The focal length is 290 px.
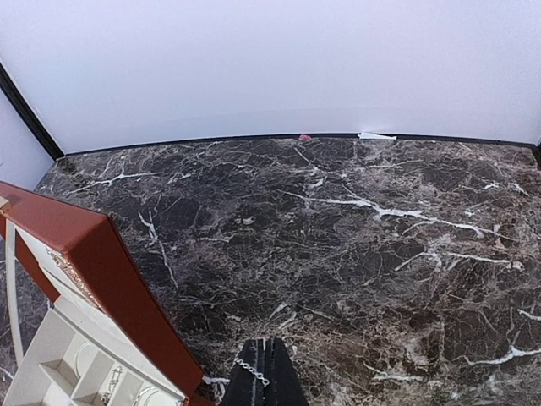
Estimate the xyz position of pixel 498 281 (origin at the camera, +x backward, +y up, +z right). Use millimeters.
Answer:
(-240, -86, 261)

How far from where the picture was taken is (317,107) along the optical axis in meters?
0.452

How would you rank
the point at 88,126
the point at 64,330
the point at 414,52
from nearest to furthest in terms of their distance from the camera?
1. the point at 64,330
2. the point at 414,52
3. the point at 88,126

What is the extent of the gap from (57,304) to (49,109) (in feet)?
1.876

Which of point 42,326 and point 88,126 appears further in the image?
point 88,126

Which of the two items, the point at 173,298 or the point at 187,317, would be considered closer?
the point at 187,317

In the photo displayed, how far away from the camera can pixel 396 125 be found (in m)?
0.434

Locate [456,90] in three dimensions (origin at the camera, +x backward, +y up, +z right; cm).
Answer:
(-35.1, 17.3, 29.4)

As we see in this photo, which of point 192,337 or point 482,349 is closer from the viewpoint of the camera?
point 482,349

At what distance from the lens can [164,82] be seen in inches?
18.71

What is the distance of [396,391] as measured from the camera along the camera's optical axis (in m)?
0.208

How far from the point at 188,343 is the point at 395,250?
253mm

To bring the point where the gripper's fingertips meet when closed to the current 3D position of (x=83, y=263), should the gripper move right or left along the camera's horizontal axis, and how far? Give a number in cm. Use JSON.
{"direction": "left", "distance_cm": 8.1}

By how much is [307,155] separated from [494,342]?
356mm

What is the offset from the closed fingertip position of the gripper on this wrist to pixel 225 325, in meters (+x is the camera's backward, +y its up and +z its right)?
(-0.200, -0.079, -0.041)

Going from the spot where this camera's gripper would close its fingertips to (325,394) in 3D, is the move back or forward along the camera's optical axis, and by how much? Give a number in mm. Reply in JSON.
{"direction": "forward", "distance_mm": 131}

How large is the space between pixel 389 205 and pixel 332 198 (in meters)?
0.075

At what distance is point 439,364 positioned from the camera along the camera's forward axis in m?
0.211

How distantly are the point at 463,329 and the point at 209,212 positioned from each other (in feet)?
1.147

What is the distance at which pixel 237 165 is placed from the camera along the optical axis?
457mm

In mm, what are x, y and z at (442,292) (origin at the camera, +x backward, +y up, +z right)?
(-255, -93, 189)

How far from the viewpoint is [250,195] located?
40.8cm

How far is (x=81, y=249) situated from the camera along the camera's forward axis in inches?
4.35

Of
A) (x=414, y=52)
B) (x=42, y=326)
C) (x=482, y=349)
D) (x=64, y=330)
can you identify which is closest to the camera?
(x=482, y=349)

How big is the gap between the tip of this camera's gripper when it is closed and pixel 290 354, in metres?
0.192

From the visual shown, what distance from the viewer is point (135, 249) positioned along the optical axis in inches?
15.45

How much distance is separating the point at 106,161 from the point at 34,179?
32.4cm
